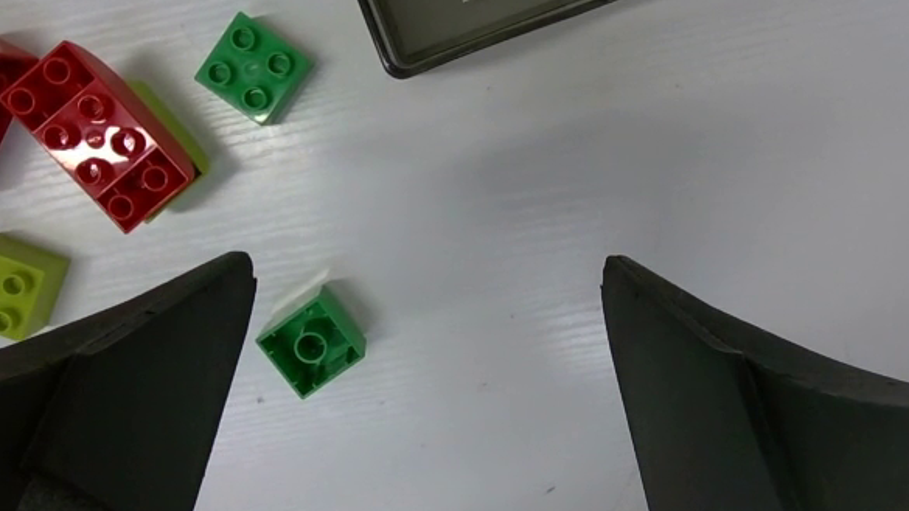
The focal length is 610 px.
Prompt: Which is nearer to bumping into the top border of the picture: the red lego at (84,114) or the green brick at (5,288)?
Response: The red lego

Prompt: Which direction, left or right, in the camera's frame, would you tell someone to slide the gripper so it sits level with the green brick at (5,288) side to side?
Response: Left

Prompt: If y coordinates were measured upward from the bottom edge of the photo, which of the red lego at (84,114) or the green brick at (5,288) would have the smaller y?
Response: The green brick

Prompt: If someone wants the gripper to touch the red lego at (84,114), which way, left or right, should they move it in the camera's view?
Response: Left

